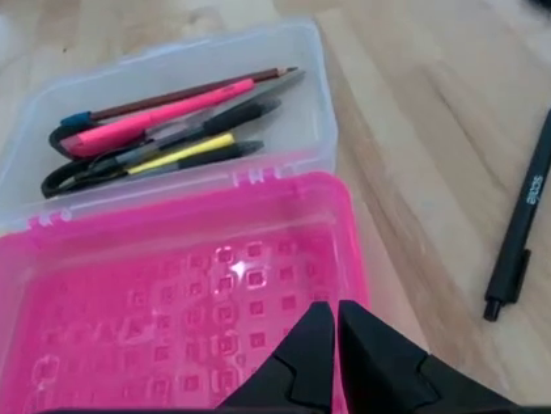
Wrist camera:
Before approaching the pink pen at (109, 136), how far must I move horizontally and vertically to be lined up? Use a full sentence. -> To face the pink pen at (109, 136) head-on, the hand should translate 13.7 cm to the left and 2.3 cm up.
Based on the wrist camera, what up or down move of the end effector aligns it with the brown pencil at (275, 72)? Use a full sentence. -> In the gripper frame, the vertical correction needed to align with the brown pencil at (275, 72) is 6.5 cm up.
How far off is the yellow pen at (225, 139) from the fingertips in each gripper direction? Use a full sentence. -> The three-part move needed to put the fingertips on the yellow pen at (225, 139) is 5.4 cm to the left, 2.2 cm up and 19.0 cm forward.
